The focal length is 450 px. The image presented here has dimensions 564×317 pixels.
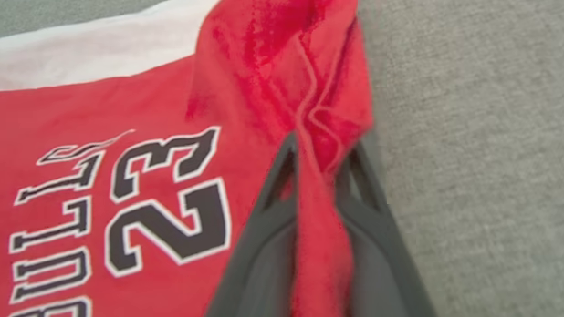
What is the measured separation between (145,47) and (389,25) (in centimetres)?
9.1

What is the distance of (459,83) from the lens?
0.422ft

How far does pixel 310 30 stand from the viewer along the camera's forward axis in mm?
126

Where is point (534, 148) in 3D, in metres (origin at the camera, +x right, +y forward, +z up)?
(0.066, 0.111, 0.002)

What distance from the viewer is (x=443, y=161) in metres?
0.12

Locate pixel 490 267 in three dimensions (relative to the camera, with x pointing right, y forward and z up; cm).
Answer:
(4.8, 10.1, -2.5)

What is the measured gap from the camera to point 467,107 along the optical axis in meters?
0.12

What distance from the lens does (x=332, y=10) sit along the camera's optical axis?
5.05 inches

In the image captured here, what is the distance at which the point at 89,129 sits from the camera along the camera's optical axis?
0.15m

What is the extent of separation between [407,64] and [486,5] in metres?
0.04

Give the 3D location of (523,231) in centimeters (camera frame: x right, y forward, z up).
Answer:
(5.7, 10.2, -1.7)

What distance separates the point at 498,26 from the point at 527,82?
0.082ft

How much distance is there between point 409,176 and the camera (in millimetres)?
119

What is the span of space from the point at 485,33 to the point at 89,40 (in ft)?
0.48

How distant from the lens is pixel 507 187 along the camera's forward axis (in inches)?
4.28

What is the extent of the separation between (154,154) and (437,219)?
0.08 m

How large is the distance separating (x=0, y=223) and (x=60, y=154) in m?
0.03

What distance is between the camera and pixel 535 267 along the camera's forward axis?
9.8cm
